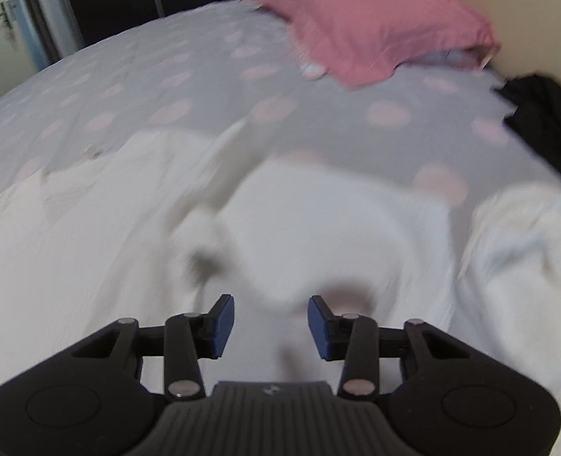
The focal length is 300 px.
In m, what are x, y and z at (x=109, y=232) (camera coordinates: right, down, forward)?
(-0.184, 0.005, 0.283)

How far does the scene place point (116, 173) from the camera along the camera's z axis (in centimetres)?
33.8

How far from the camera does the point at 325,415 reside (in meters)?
0.048

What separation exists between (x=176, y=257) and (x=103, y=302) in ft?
0.280

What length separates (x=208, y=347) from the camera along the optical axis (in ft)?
0.289

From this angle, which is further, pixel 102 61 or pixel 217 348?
pixel 102 61

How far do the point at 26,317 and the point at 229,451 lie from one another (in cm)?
33.7

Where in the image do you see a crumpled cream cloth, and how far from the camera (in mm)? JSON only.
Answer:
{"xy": [524, 250], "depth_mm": 215}

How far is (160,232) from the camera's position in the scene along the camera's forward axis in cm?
27.6

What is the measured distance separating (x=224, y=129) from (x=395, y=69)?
0.367 meters

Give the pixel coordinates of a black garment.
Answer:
(548,119)

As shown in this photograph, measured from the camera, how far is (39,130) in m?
0.516

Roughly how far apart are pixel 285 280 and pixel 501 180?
325 millimetres

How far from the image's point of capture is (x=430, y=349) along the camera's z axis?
0.075 meters

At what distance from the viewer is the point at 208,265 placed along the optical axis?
0.275 meters

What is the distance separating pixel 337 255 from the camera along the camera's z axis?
24.3 cm

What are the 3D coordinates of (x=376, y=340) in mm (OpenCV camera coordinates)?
(27, 32, 77)

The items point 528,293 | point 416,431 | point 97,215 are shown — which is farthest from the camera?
point 97,215

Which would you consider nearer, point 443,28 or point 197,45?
point 443,28

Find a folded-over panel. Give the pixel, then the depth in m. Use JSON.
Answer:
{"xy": [329, 218], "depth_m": 0.266}
